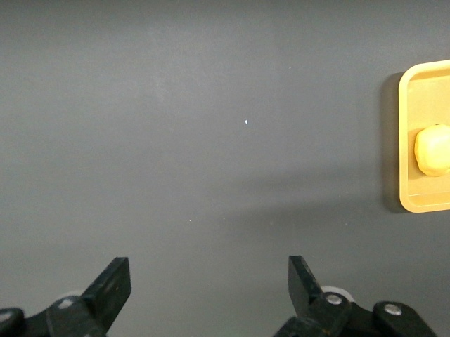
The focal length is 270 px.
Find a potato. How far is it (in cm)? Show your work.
Position in the image: (432, 149)
Opposite edges: (432, 126), (432, 176)
Size in the image = 176 - 126 = 50 px
Real size ≈ 8.8 cm
Depth = focal length × real size / size in the image = 270 × 8.8 / 50 = 47.5 cm
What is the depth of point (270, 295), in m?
0.563
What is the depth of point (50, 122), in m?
0.502
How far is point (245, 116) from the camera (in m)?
0.495
